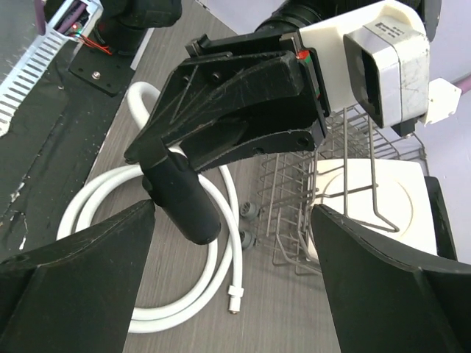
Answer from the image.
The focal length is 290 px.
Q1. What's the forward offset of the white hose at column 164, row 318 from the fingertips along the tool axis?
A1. 0.012 metres ahead.

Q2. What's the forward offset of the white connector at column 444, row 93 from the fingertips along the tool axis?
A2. 0.050 metres ahead.

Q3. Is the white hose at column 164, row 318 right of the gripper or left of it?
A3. Left for the white hose at column 164, row 318.

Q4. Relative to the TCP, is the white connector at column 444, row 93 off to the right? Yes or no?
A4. yes

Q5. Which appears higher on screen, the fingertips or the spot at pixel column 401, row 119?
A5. The spot at pixel column 401, row 119 is higher in the photo.

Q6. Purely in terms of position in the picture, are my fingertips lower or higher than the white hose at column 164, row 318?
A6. In the picture, the fingertips appear higher than the white hose at column 164, row 318.

